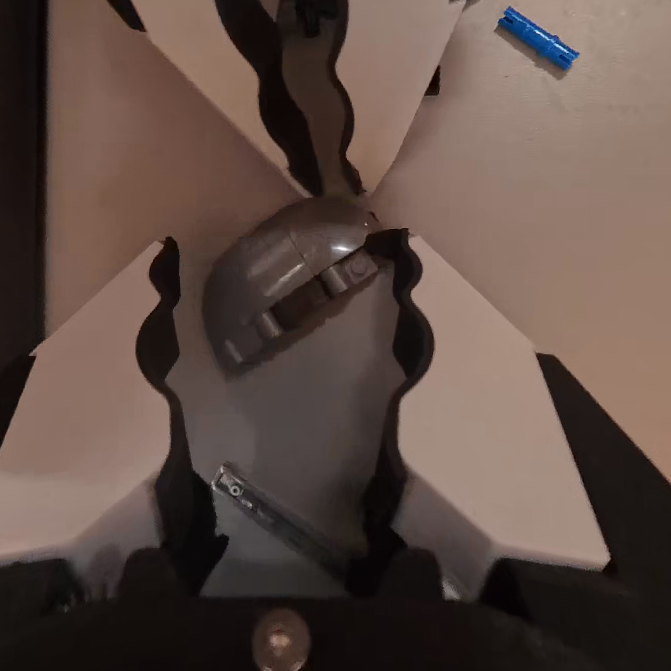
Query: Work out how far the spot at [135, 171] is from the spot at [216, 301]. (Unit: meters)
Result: About 0.056 meters, straight-line.
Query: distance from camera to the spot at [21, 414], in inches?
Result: I'd say 3.0 inches.
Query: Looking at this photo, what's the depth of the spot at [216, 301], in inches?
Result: Approximately 6.0 inches.
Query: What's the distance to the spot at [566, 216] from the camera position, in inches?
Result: Looks like 5.9 inches.
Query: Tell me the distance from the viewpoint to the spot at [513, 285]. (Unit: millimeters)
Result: Close to 152 millimeters.
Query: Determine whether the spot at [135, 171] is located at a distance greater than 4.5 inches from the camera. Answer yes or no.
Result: yes
